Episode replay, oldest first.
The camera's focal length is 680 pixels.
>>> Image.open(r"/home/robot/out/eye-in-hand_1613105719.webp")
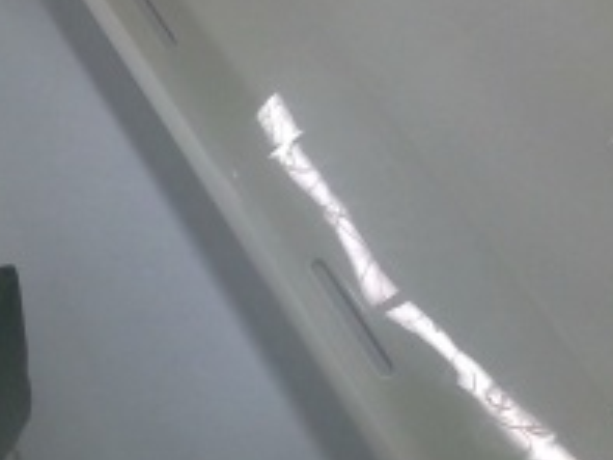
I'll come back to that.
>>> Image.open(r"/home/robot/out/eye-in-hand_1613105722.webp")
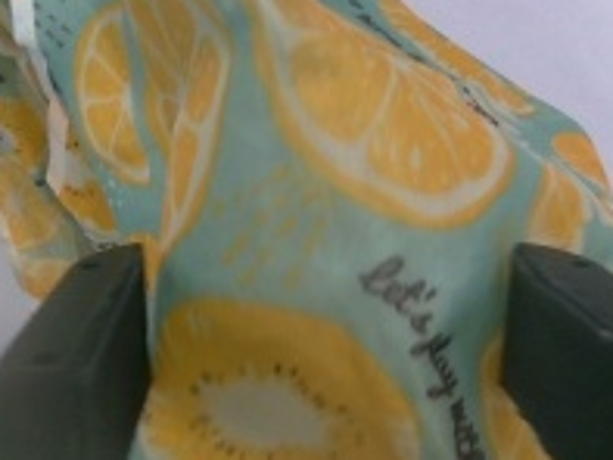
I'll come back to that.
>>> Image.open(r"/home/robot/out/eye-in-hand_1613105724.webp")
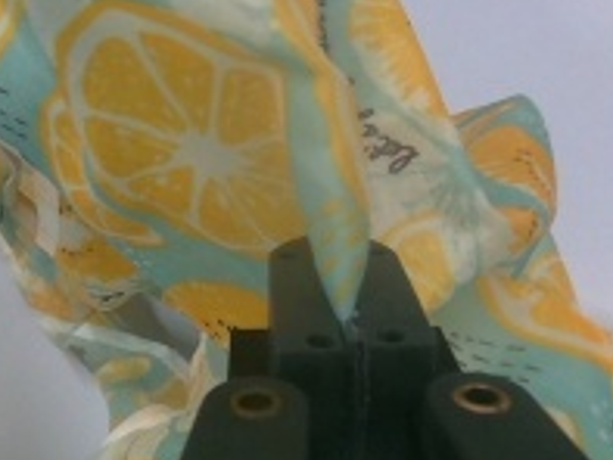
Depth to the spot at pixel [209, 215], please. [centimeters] Approximately 11.8 cm
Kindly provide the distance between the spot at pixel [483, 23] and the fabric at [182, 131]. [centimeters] Approximately 29.1 cm
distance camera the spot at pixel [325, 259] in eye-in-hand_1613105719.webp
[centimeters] Approximately 18.2 cm
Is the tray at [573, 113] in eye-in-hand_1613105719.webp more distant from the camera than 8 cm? Yep
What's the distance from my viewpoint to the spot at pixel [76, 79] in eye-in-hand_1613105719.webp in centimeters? Approximately 20.5 cm
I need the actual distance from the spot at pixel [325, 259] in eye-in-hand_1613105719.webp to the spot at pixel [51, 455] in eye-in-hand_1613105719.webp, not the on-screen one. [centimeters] Approximately 8.8 cm
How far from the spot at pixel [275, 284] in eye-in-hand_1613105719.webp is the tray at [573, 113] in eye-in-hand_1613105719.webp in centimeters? Approximately 9.5 cm
